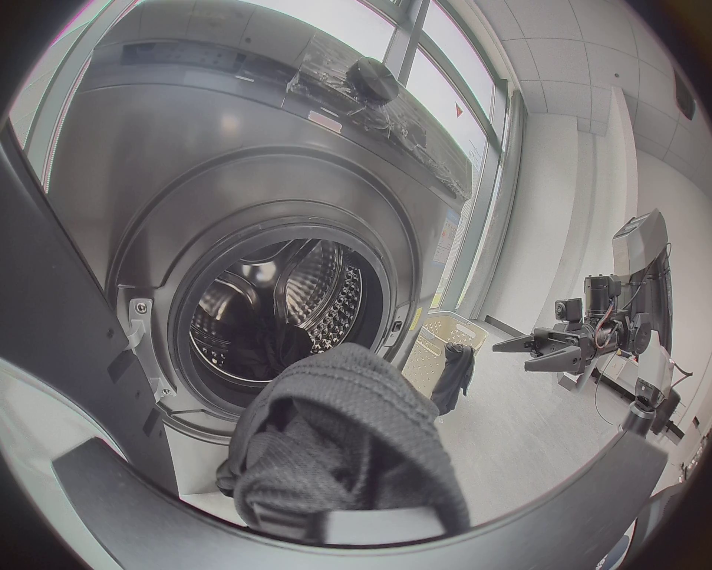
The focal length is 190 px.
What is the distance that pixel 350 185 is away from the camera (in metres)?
0.201

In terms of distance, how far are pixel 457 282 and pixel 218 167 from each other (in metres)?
2.122

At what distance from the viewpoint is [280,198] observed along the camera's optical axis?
16.7cm

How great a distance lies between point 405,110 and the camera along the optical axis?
0.190 metres

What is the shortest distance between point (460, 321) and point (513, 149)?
2142 mm

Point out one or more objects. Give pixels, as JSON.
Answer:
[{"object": "white panelled ceiling", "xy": [594, 43]}]

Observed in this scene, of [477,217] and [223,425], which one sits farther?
[477,217]

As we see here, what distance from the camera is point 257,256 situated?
426 millimetres

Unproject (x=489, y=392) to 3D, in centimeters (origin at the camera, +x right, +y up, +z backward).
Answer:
(76.4, -61.6, -87.6)

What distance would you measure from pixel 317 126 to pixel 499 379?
1518 millimetres

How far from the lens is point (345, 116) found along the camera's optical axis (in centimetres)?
15.4

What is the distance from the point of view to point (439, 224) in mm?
319

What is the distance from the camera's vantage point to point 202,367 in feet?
0.681

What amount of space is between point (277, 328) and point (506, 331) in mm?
2412

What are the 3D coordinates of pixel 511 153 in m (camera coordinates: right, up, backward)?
(1.712, 1.440, -1.486)

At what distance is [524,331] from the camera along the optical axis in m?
1.675

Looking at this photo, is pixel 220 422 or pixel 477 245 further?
pixel 477 245
